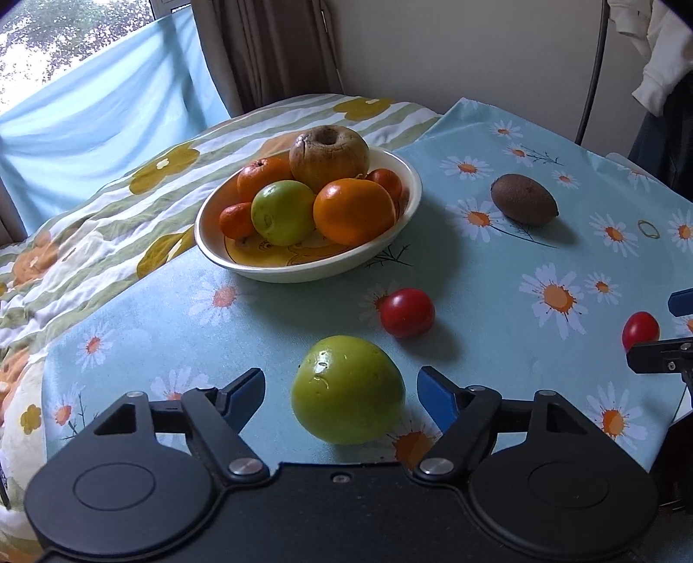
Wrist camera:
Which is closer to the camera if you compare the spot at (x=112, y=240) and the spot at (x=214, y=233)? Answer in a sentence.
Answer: Between the spot at (x=112, y=240) and the spot at (x=214, y=233), the one closer to the camera is the spot at (x=214, y=233).
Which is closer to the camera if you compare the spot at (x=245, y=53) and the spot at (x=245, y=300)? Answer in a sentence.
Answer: Between the spot at (x=245, y=53) and the spot at (x=245, y=300), the one closer to the camera is the spot at (x=245, y=300).
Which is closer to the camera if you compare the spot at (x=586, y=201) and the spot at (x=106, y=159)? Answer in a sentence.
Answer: Between the spot at (x=586, y=201) and the spot at (x=106, y=159), the one closer to the camera is the spot at (x=586, y=201).
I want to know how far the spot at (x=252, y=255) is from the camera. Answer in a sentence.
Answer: The camera's distance to the spot at (x=252, y=255) comes out to 26.2 cm.
